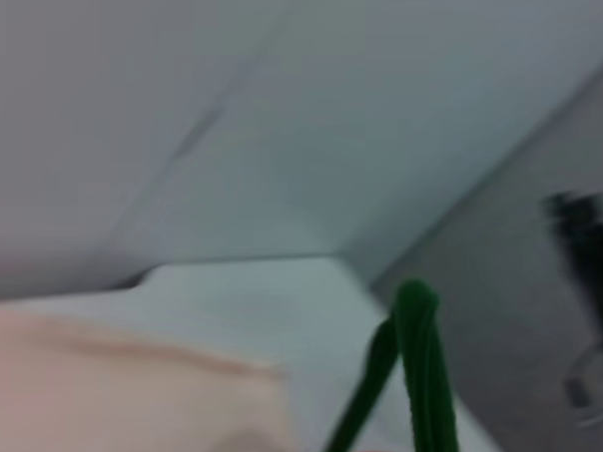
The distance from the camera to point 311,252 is seven hundred forty-seven millimetres.
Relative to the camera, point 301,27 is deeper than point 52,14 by one hundred fifteen millimetres.
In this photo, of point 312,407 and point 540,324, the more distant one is point 540,324.
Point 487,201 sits one thousand two hundred seven millimetres from the camera.
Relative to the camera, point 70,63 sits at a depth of three hundred four millimetres.
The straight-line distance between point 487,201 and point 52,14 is one thousand forty-three millimetres.
